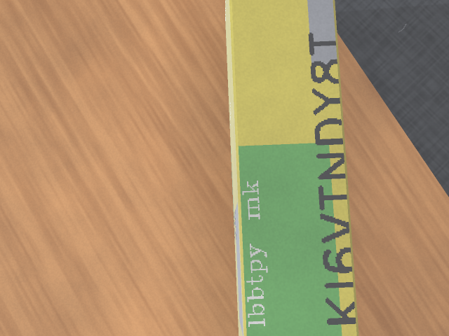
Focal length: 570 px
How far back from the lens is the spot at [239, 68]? I'd estimate 0.183 metres.
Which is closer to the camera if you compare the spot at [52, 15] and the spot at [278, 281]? The nearer one is the spot at [278, 281].
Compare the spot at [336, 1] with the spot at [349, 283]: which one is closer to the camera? The spot at [349, 283] is nearer.
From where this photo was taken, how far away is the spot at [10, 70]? 0.279 metres, roughly.
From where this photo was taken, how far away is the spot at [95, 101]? Its depth is about 0.276 metres.
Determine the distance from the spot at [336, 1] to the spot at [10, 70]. roughly 0.164 metres
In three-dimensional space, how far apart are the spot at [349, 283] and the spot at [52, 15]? ~0.198 metres
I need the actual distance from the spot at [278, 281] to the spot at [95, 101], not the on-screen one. I get 0.146 metres.
